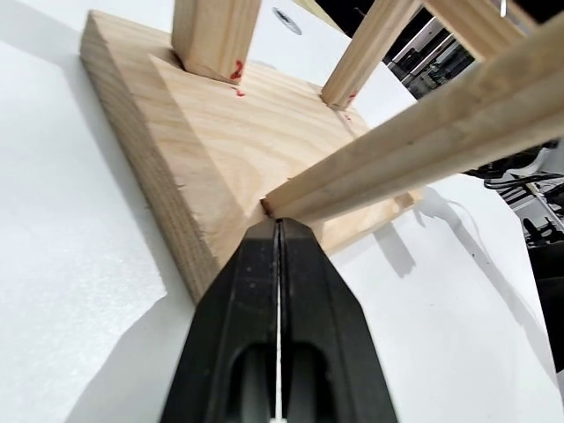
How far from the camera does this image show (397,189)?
0.270 feet

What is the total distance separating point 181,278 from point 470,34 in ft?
0.748

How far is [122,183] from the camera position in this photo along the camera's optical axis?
110mm

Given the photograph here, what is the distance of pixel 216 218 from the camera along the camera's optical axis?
0.100m

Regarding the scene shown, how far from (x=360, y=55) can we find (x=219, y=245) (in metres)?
0.216

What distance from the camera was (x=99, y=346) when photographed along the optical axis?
3.04 inches

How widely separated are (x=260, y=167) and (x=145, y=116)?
52 mm

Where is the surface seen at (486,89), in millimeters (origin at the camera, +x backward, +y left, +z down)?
(-68, -53, -33)

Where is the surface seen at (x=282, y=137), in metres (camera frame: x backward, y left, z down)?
(-0.160, -0.001, -0.048)

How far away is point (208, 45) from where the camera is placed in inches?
5.64

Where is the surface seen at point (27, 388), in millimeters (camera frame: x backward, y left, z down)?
(-63, 61, 42)

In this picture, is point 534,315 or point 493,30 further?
point 534,315

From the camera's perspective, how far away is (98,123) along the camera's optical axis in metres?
0.119

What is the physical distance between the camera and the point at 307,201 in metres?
0.102

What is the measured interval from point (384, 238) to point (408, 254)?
29mm

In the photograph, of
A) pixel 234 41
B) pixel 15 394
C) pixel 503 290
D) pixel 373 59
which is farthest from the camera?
pixel 503 290

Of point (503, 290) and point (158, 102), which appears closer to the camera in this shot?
point (158, 102)

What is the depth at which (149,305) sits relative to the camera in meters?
0.091

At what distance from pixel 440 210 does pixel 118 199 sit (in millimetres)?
381

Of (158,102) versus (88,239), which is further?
(158,102)

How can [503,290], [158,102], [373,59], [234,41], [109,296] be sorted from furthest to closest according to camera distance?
1. [503,290]
2. [373,59]
3. [234,41]
4. [158,102]
5. [109,296]

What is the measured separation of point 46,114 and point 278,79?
0.153 m

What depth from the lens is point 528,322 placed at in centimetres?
32.2
